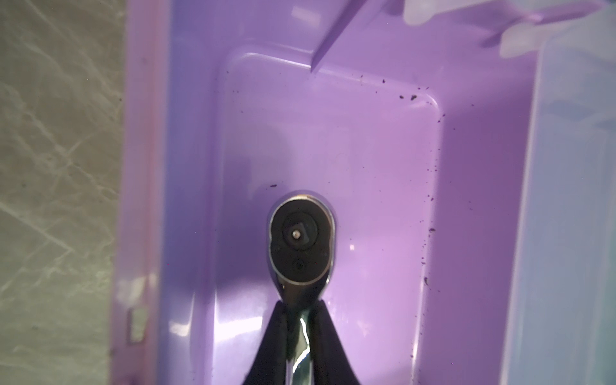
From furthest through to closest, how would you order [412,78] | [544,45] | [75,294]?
[412,78]
[75,294]
[544,45]

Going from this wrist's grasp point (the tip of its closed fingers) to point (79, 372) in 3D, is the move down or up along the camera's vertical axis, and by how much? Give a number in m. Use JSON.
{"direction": "down", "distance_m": 0.027}

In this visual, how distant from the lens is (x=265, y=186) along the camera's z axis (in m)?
0.113

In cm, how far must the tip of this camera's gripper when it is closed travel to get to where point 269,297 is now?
2.9

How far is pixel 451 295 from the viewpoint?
13.2 cm

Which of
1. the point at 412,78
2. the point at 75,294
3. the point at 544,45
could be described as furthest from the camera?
the point at 412,78

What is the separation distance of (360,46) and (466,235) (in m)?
0.115

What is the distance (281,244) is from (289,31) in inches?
3.34

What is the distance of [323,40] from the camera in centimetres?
9.7

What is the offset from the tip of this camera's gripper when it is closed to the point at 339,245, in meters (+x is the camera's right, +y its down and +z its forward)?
(0.024, -0.019, 0.034)

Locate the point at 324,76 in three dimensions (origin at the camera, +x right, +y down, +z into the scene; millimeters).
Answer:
(13, -57, 118)

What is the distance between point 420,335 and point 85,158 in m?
0.213

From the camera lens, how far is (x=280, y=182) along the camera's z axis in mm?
115

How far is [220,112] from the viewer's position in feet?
0.340

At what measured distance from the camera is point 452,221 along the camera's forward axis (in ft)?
0.440

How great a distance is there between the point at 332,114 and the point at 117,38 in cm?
10.4

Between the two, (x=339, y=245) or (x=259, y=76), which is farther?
(x=339, y=245)

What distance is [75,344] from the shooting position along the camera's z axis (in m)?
0.097

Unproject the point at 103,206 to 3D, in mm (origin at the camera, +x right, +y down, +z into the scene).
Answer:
(-88, 7, 96)

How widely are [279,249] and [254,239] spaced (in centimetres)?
3.6

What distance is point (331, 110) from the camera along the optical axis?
120 mm

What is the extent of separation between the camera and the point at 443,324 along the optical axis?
0.445 feet

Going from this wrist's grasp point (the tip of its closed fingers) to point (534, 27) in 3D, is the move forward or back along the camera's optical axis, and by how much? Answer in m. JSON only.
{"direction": "back", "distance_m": 0.023}

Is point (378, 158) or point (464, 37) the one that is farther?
point (378, 158)

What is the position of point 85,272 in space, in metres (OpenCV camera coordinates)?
(-0.096, 0.035, 0.096)

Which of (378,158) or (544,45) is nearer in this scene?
(544,45)
